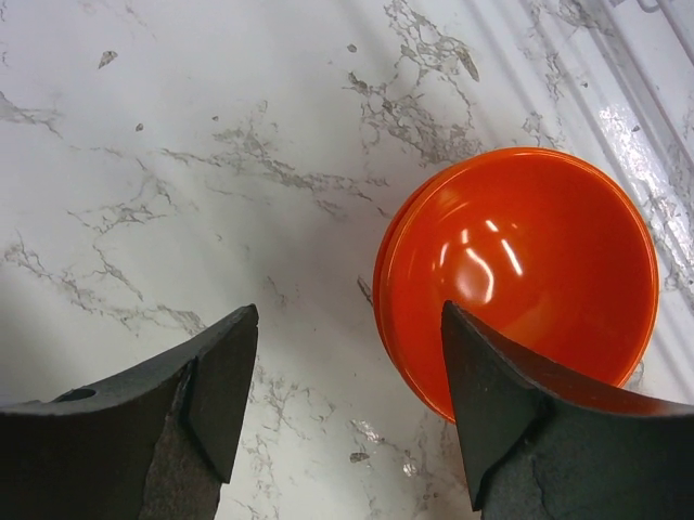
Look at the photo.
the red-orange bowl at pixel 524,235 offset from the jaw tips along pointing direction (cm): 5
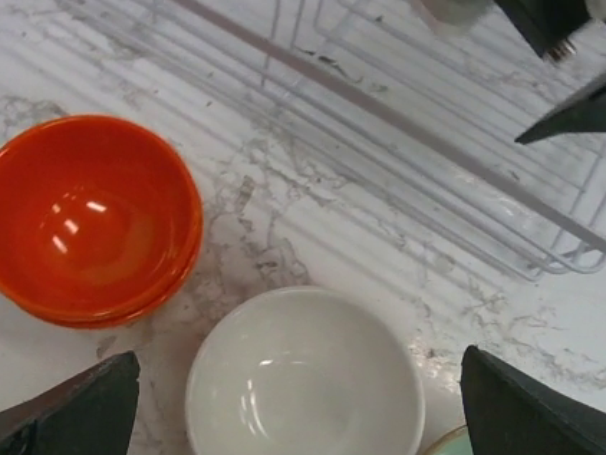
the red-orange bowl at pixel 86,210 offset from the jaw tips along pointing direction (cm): 16
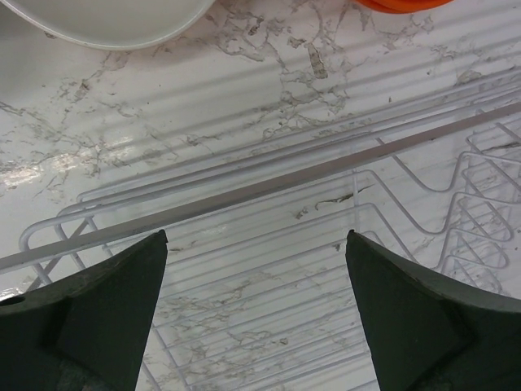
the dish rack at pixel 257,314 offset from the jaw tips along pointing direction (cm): 4
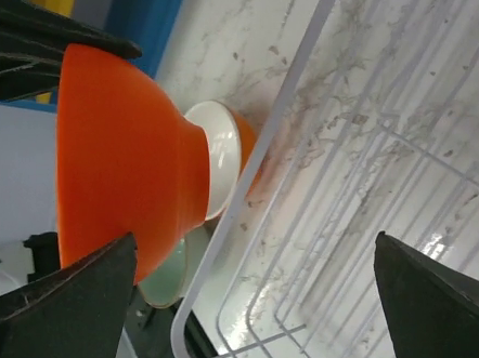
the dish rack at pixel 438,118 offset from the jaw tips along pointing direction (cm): 15
